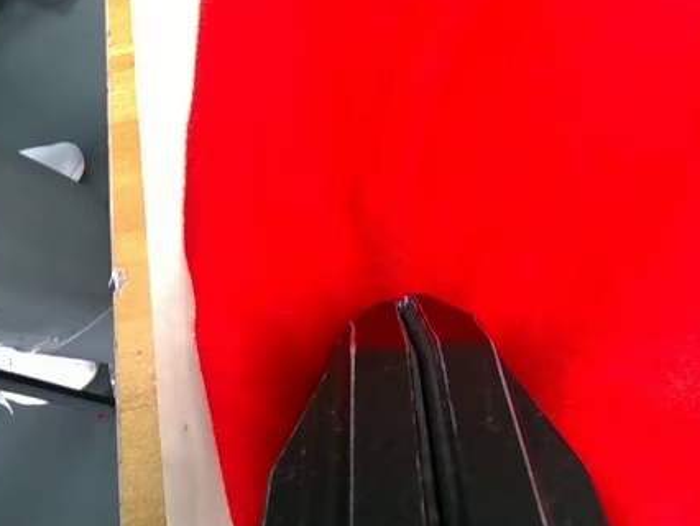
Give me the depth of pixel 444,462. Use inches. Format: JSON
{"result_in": 2.4}

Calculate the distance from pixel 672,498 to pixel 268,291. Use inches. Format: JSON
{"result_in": 2.4}

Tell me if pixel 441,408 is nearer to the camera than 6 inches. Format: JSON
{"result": true}

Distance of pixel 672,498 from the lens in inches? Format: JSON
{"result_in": 3.3}

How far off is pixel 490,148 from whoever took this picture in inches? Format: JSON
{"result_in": 4.0}

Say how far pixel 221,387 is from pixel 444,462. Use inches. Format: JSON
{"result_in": 1.6}

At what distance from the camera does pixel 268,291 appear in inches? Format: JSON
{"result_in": 3.7}

